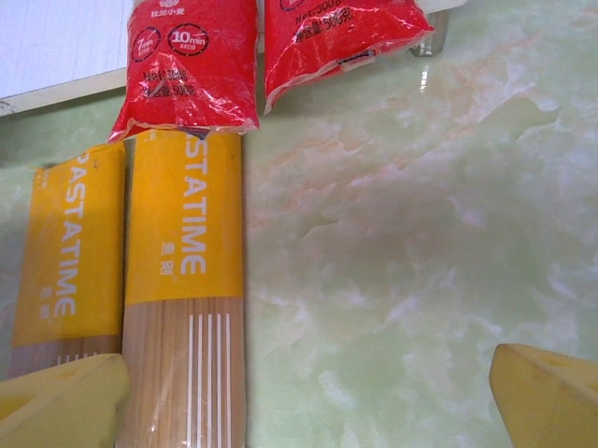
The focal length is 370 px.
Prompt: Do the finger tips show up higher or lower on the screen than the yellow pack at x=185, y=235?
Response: The finger tips are lower in the picture.

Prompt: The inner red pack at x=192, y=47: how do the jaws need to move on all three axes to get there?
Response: It's 6.0 centimetres left, 7.7 centimetres up and 14.3 centimetres forward.

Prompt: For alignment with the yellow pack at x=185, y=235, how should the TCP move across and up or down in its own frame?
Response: Aligning the claw with the yellow pack at x=185, y=235 in the gripper frame takes 7.9 centimetres left and 3.5 centimetres down.

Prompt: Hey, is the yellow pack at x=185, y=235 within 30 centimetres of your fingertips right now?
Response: Yes

